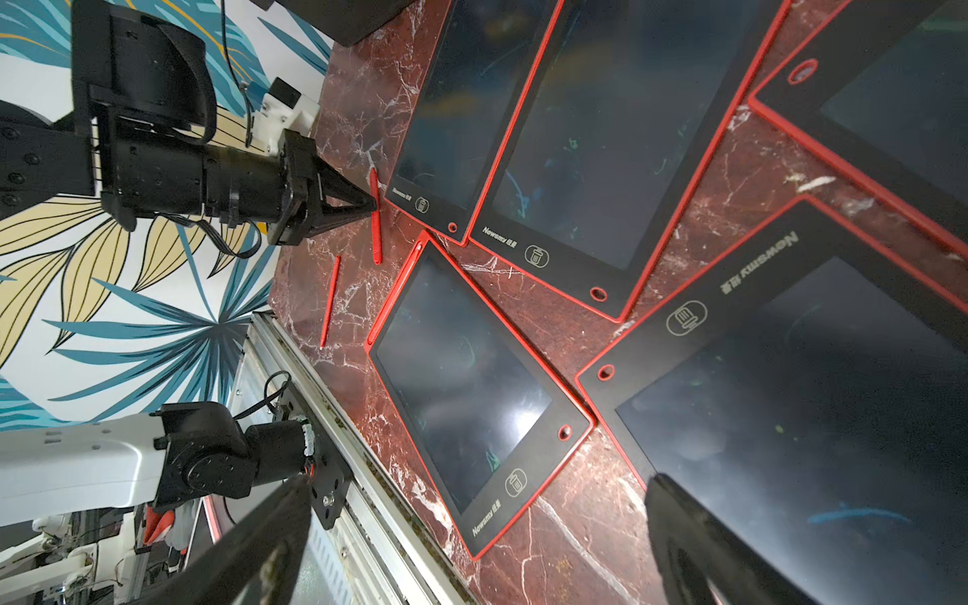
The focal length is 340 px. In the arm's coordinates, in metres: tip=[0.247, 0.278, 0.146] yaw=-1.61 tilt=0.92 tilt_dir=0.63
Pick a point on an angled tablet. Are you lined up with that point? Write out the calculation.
Angled tablet: pixel (495, 421)
Going straight down, the gripper lands at: (623, 432)
Offset right in the image ≈ -0.092 m
Offset up in the image ≈ -0.003 m
Image right, in the arm's axes = (cos(yaw), sin(yaw)) = (cos(-1.61), sin(-1.61)) = (-0.039, -0.999)
Image up, in the arm's axes = (-sin(yaw), cos(yaw)) = (0.999, -0.039)
Move = offset right × image right + offset up × image up = -0.092 × (-0.039, -0.999) + (-0.003) × (0.999, -0.039) = (0.001, 0.092) m
Target = tip + move = (0.247, 0.278) + (0.001, 0.092) = (0.248, 0.370) m
Distance to move = √(0.001² + 0.092²) = 0.092 m
Lined up (within 0.02 m)? 0.092 ≥ 0.02, so no
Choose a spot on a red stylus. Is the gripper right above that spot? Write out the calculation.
Red stylus: pixel (374, 181)
Going straight down, the gripper lands at: (623, 432)
Offset right in the image ≈ -0.262 m
Offset up in the image ≈ 0.237 m
Image right, in the arm's axes = (cos(yaw), sin(yaw)) = (cos(-1.61), sin(-1.61)) = (-0.039, -0.999)
Image up, in the arm's axes = (-sin(yaw), cos(yaw)) = (0.999, -0.039)
Move = offset right × image right + offset up × image up = -0.262 × (-0.039, -0.999) + 0.237 × (0.999, -0.039) = (0.247, 0.252) m
Target = tip + move = (0.247, 0.278) + (0.247, 0.252) = (0.494, 0.530) m
Distance to move = √(0.247² + 0.252²) = 0.353 m
Lined up (within 0.02 m)? 0.353 ≥ 0.02, so no
